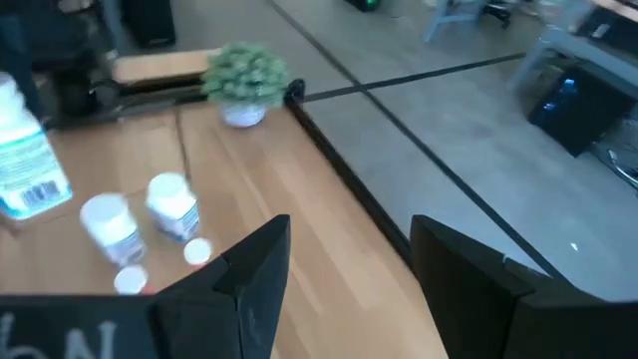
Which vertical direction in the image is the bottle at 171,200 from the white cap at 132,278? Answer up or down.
Up
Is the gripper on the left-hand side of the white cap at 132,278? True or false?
False
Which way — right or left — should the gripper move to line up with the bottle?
Left
